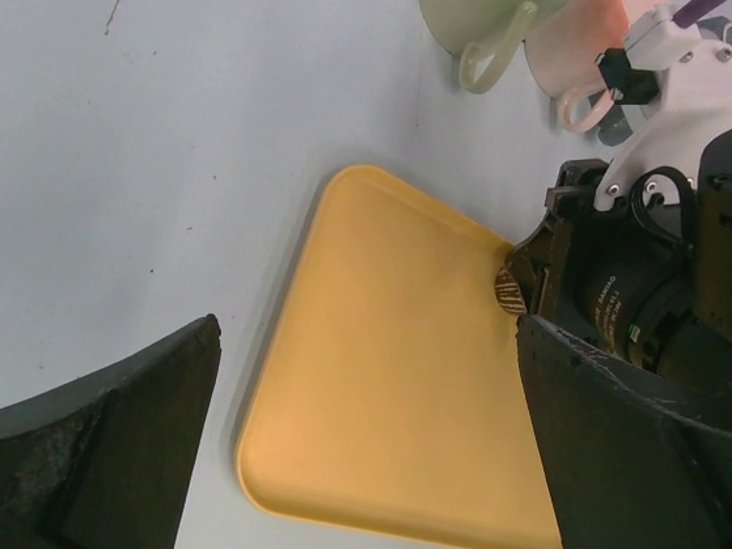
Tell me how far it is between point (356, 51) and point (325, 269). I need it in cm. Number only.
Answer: 15.6
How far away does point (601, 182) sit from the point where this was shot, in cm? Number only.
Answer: 22.8
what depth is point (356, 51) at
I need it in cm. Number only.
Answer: 35.3
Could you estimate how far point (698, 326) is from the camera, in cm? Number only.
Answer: 18.4
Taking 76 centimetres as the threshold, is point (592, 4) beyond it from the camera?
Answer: no
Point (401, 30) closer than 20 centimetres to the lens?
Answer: no
